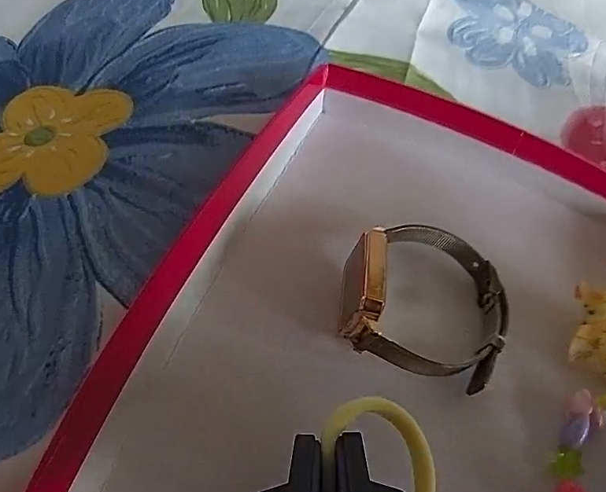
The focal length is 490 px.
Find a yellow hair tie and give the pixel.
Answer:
(417,448)

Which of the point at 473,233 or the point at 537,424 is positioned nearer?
the point at 537,424

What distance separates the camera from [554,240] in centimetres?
19.7

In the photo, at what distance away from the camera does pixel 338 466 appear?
103 mm

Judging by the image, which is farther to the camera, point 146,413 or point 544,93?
point 544,93

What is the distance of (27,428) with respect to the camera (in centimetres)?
12.0

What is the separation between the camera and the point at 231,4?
27.5cm

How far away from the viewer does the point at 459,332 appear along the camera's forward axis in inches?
6.37

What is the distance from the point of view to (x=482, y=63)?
29.6 centimetres

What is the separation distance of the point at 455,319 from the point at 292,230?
6.8cm

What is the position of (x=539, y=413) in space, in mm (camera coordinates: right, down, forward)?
(81, 55, 145)

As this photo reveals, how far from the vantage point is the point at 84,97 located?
0.21m

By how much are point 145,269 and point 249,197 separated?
4.6 cm

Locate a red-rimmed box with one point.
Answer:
[177, 291]

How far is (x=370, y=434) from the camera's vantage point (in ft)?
0.45

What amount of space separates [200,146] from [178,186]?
0.079ft

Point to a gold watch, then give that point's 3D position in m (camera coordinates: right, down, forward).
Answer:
(421, 306), at (0.042, 0.021, 0.167)

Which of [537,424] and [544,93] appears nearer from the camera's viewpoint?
[537,424]

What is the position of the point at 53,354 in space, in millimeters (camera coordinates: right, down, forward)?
(-79, 31, 136)

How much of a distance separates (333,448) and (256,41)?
8.50 inches
